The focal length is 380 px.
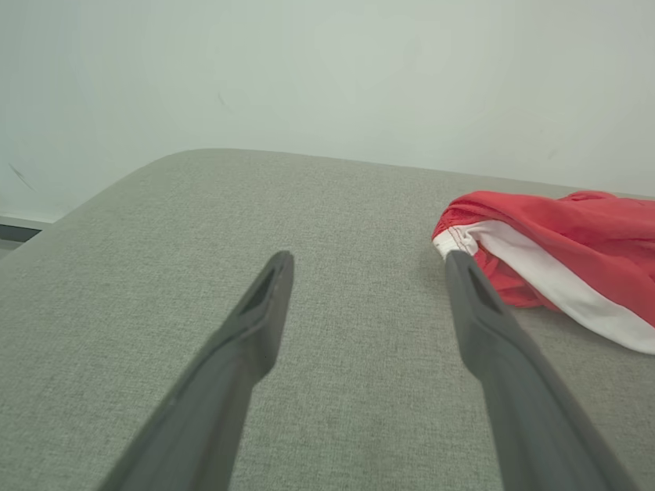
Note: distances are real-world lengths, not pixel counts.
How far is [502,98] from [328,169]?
0.342 m

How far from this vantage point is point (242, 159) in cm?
49.1

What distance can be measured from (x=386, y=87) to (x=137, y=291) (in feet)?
1.639

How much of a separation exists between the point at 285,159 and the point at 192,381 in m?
0.446

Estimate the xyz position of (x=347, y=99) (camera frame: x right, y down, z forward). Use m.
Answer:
(0.034, -0.244, 0.632)

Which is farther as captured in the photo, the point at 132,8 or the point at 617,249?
the point at 132,8

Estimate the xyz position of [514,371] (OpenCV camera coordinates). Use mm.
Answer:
(35, 23, 66)

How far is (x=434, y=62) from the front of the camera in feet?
1.905

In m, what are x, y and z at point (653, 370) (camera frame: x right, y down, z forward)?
(0.206, 0.080, 0.213)

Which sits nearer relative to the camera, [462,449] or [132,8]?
[462,449]

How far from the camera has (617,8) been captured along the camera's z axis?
496 millimetres

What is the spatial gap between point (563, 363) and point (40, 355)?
1.051 feet

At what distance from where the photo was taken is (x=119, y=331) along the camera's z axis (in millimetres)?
248

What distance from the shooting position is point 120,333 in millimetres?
247

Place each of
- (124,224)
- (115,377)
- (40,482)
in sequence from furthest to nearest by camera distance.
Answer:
(124,224), (115,377), (40,482)

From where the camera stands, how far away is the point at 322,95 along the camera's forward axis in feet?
2.085

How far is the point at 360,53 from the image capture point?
0.593 metres

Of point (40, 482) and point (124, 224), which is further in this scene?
point (124, 224)

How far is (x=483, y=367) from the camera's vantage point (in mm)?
76

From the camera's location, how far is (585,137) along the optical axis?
1.939 feet

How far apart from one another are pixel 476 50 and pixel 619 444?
1.849 ft

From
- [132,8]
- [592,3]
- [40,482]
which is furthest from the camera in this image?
[132,8]

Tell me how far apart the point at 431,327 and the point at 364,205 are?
164 millimetres
